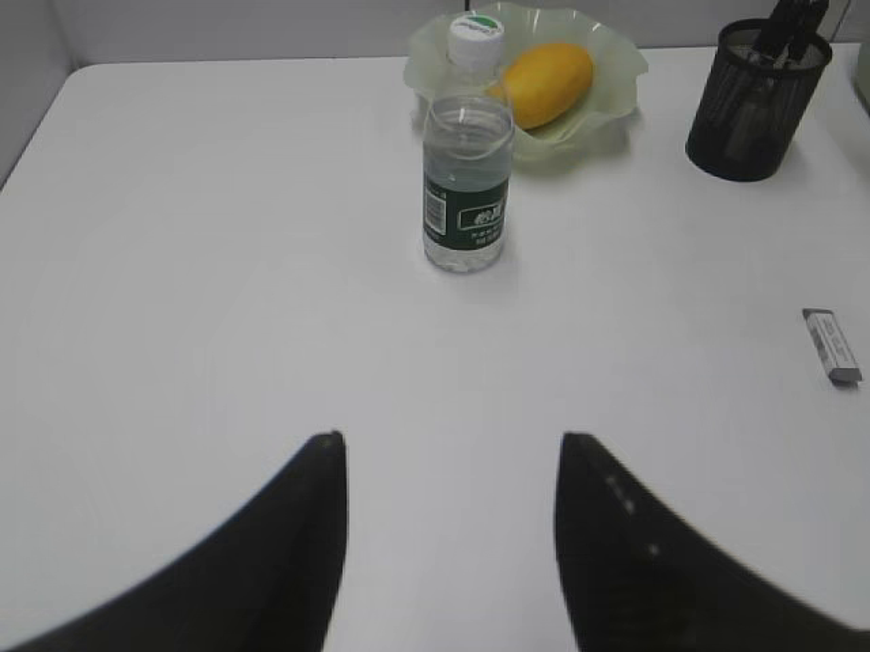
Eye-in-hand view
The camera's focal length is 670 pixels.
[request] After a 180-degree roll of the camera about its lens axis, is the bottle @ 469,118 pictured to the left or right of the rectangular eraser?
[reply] right
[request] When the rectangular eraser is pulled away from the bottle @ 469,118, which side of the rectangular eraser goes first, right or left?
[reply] right
